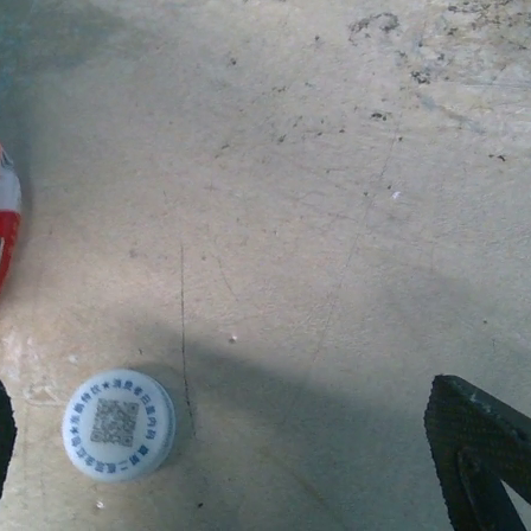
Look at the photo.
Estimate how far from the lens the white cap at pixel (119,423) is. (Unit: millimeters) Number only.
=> 125
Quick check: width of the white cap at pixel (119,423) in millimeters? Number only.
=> 31
